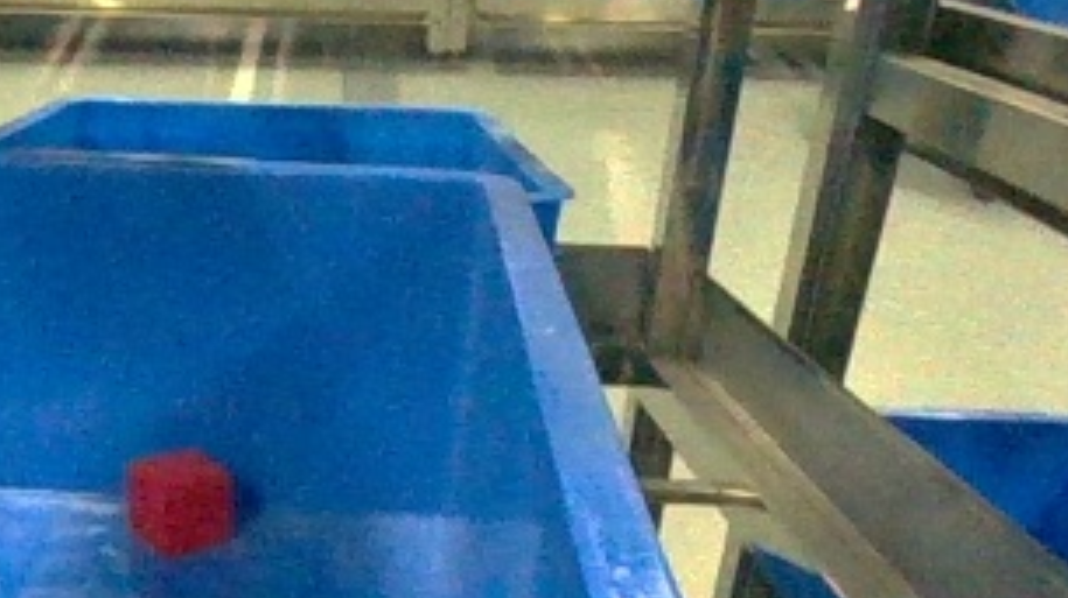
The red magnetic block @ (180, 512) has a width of 49 millimetres.
